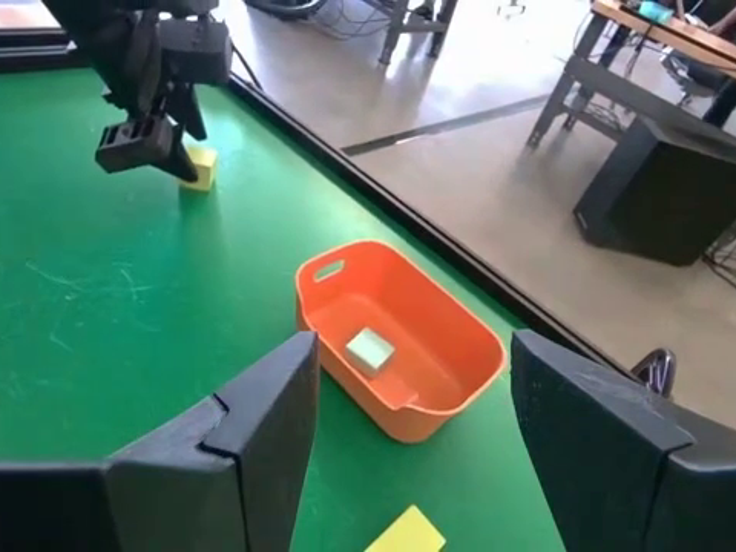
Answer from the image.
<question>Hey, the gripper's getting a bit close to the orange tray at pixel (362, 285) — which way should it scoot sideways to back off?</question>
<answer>right</answer>
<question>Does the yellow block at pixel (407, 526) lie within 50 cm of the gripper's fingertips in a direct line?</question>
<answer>yes</answer>
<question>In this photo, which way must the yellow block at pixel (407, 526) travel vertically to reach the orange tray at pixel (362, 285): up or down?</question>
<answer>up</answer>
